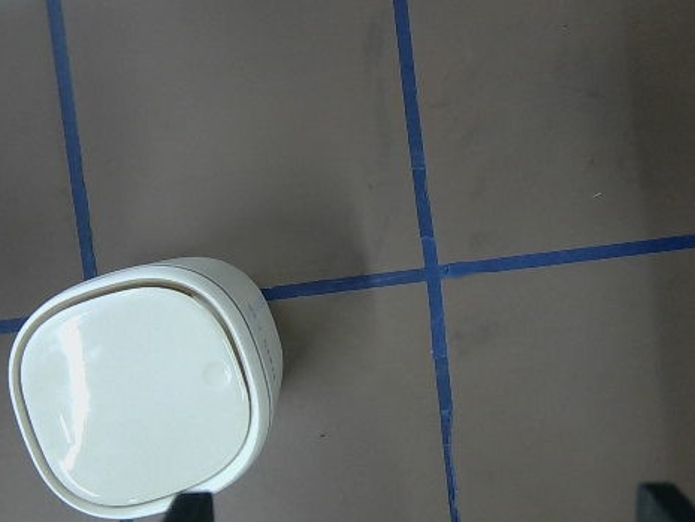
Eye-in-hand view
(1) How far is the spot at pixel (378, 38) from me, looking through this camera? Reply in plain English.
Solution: From the viewpoint of this photo, the spot at pixel (378, 38) is 0.479 m away.
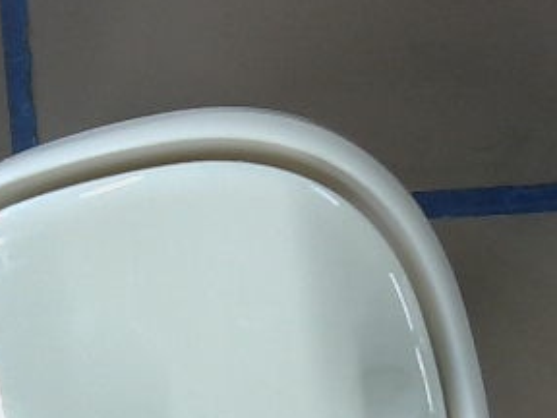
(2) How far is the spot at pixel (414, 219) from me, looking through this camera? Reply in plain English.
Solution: From the viewpoint of this photo, the spot at pixel (414, 219) is 0.180 m away.
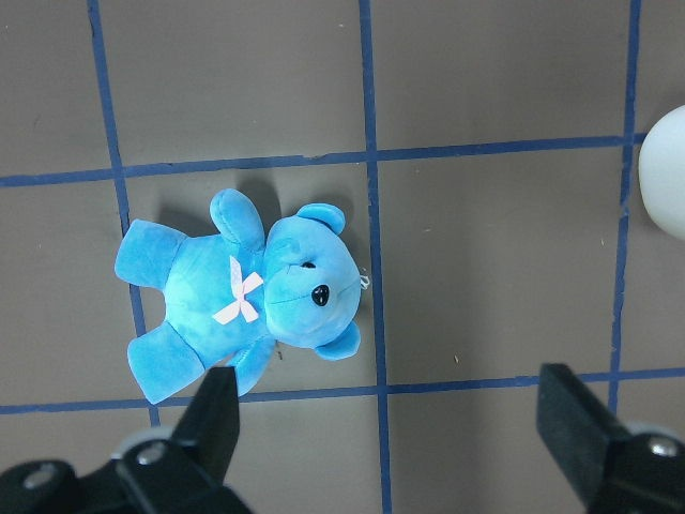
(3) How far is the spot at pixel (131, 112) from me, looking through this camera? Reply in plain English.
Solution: From the viewpoint of this photo, the spot at pixel (131, 112) is 0.458 m away.
